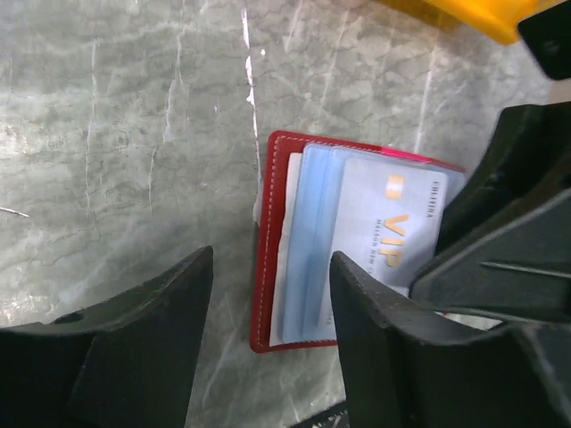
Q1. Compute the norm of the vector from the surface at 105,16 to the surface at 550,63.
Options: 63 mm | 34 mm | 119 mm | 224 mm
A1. 224 mm

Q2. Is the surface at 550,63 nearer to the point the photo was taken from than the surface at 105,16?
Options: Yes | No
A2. No

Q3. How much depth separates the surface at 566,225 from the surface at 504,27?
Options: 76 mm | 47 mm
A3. 76 mm

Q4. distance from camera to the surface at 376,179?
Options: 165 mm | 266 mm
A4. 165 mm

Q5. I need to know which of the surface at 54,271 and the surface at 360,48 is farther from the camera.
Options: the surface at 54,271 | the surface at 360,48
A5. the surface at 360,48

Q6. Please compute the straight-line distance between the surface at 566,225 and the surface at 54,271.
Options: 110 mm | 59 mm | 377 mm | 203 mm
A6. 203 mm

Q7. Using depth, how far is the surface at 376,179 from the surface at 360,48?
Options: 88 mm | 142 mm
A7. 88 mm

